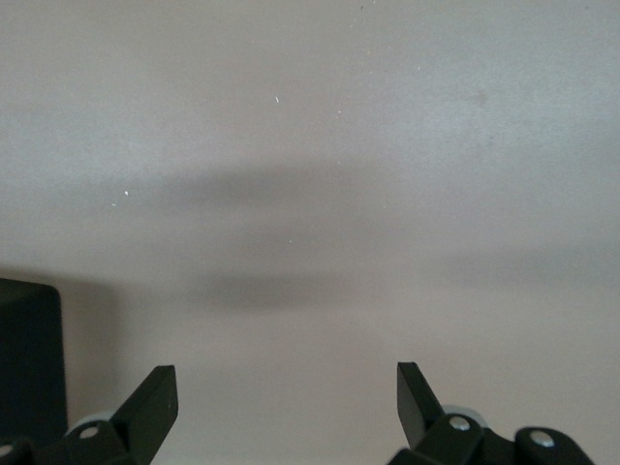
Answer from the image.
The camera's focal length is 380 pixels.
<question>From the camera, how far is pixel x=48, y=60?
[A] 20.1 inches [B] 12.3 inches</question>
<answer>B</answer>
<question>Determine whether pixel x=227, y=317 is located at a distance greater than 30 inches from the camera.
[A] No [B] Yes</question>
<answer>A</answer>
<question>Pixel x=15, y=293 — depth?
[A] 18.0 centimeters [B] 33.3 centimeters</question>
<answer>B</answer>
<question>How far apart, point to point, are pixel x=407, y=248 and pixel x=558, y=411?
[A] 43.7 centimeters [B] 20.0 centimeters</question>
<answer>B</answer>
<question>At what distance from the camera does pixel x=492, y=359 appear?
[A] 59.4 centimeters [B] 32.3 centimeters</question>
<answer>B</answer>
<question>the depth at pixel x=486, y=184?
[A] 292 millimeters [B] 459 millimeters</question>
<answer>A</answer>
